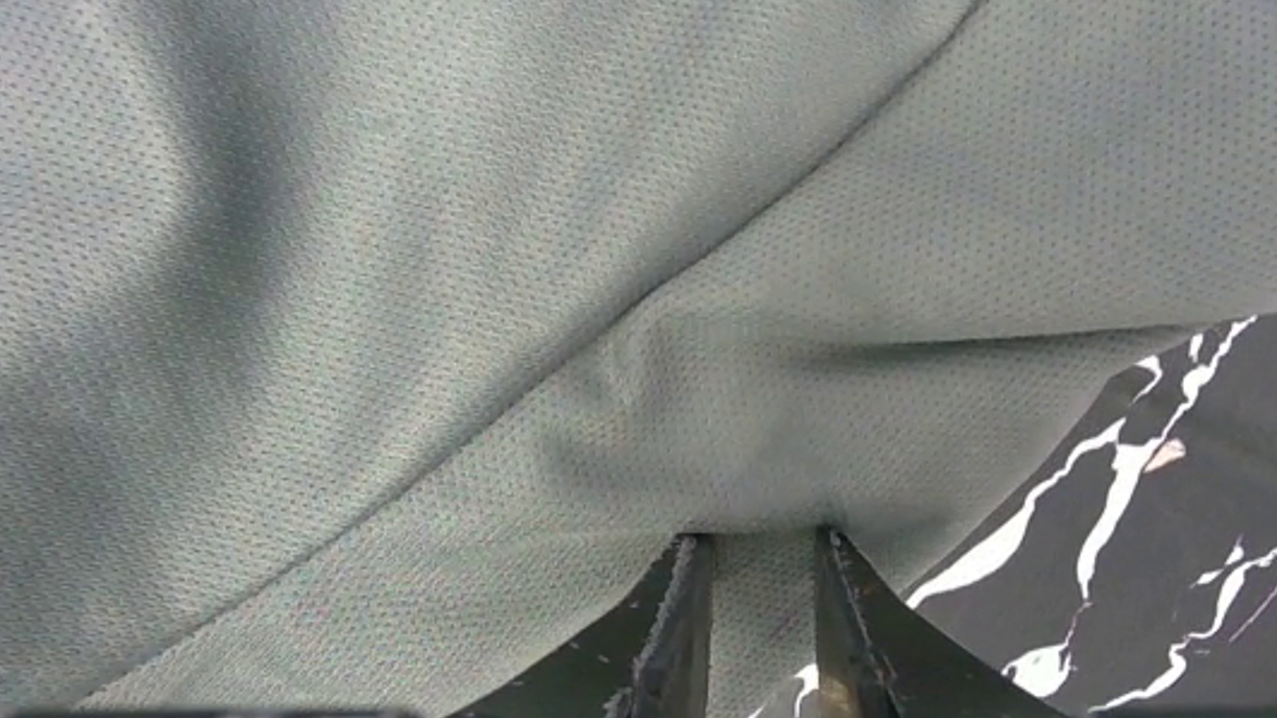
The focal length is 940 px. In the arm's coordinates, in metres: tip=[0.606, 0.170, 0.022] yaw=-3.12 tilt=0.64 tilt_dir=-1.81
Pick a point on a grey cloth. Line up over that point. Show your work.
Grey cloth: at (490, 217)
Where the gripper would land: (759, 548)
Gap right in the picture: about -0.037 m
Gap up in the picture: about 0.052 m
Picture right, in the arm's axes = (cos(yaw), sin(yaw)) = (cos(-3.12), sin(-3.12)) = (-1.000, -0.022)
Picture up, in the arm's axes = (-sin(yaw), cos(yaw)) = (0.022, -1.000)
Move = gap right * picture right + gap up * picture up = -0.037 * (-1.000, -0.022) + 0.052 * (0.022, -1.000) = (0.038, -0.051) m
Goal = tip + move = (0.606, 0.170) + (0.038, -0.051) = (0.644, 0.119) m
Distance to move = sqrt(0.038^2 + (-0.051)^2) = 0.064 m
Lined up before the move (within 0.02 m)? 0.064 >= 0.02, so no
